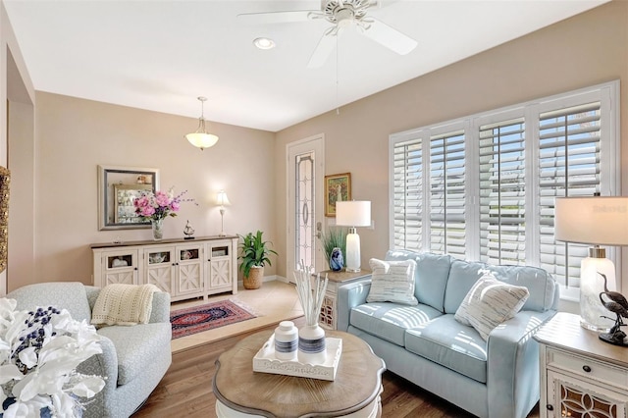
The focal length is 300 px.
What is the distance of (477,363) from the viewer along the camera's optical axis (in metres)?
1.84

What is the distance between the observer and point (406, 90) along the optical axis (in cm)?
337

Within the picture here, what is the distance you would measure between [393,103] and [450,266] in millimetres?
1929

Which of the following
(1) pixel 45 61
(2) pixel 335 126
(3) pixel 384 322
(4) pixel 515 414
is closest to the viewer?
(4) pixel 515 414

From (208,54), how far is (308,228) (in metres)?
2.92

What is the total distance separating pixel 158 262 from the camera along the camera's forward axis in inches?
162

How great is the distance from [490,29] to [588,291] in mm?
2008

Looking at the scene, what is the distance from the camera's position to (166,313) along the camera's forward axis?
95.8 inches

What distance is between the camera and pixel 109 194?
410 centimetres

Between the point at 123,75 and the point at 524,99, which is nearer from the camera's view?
the point at 524,99

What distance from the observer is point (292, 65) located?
9.81 feet

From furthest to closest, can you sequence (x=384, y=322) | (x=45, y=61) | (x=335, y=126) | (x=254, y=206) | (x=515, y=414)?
(x=254, y=206) > (x=335, y=126) > (x=45, y=61) > (x=384, y=322) > (x=515, y=414)

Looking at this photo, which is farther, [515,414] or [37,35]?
[37,35]

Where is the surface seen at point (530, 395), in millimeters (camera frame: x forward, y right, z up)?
(1835, 1304, -1127)

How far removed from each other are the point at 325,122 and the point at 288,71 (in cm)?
146

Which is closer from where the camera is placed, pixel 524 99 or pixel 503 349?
pixel 503 349

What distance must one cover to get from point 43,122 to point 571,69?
17.6 ft

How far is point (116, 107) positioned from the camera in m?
4.14

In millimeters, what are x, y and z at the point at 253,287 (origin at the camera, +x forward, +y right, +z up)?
(5004, -992, -1298)

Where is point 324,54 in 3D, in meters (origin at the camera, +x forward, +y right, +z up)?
(2.18, 0.07, 1.11)

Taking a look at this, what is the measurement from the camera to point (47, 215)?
146 inches

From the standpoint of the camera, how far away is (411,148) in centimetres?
332

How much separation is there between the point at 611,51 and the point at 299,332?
276 cm
